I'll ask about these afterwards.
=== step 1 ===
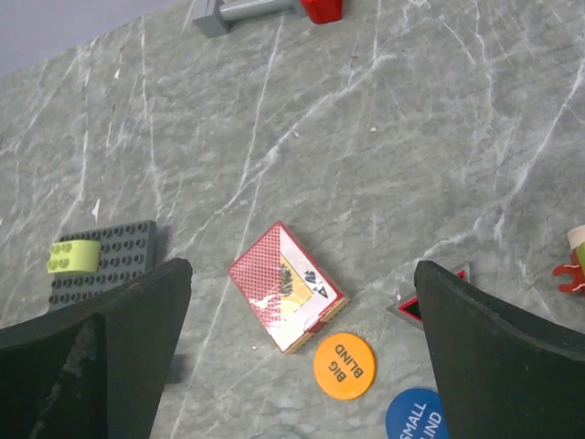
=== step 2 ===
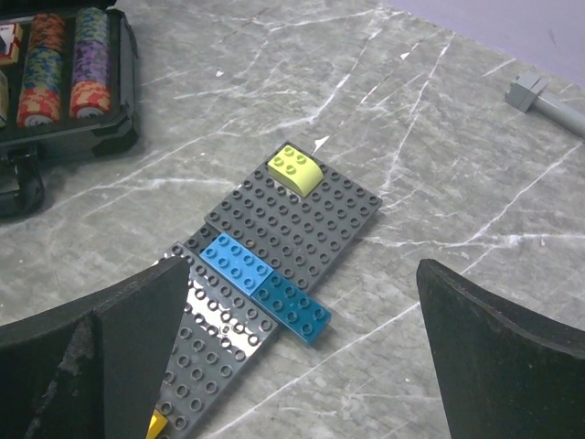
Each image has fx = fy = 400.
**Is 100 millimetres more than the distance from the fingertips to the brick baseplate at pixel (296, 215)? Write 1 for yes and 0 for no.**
0

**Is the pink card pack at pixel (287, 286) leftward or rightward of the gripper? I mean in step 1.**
Left

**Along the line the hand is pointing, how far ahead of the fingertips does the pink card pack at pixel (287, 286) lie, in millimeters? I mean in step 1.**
82 millimetres

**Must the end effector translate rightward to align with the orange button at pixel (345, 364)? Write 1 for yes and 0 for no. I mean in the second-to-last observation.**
1

